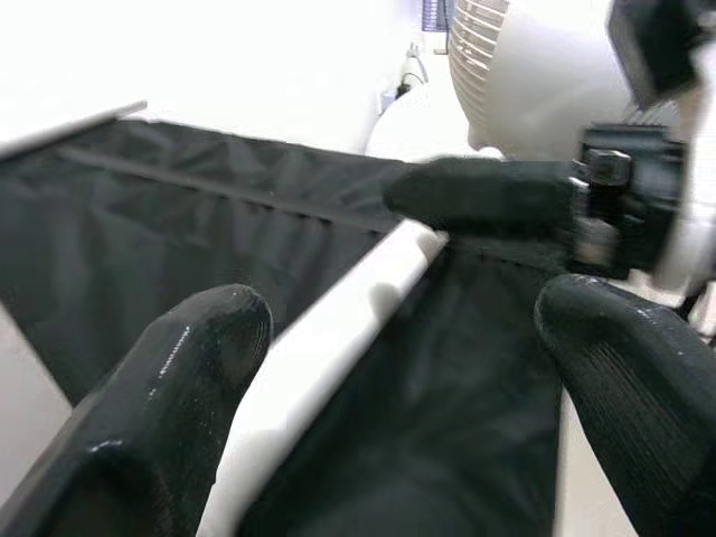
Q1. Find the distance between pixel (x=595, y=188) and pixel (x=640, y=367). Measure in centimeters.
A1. Around 9.3 centimeters

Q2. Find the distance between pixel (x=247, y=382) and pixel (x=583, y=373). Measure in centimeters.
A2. Around 6.3 centimeters

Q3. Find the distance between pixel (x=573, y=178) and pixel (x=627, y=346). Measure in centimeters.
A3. Around 9.0 centimeters

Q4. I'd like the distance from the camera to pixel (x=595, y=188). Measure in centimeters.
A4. Around 14.4 centimeters

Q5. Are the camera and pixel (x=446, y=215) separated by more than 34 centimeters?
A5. No

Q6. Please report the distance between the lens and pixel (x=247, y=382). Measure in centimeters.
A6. Around 9.0 centimeters

